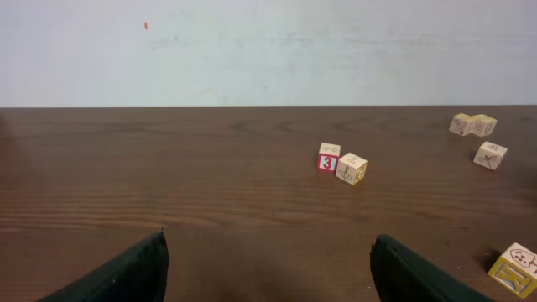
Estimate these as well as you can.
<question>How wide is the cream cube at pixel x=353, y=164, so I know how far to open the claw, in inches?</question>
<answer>It measures about 1.6 in.</answer>
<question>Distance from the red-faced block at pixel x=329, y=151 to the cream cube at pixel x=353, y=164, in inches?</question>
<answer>~1.7 in</answer>
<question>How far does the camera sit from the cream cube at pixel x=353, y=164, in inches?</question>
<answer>That's 14.7 in.</answer>
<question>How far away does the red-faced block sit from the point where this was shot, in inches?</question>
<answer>The red-faced block sits about 15.7 in away.</answer>
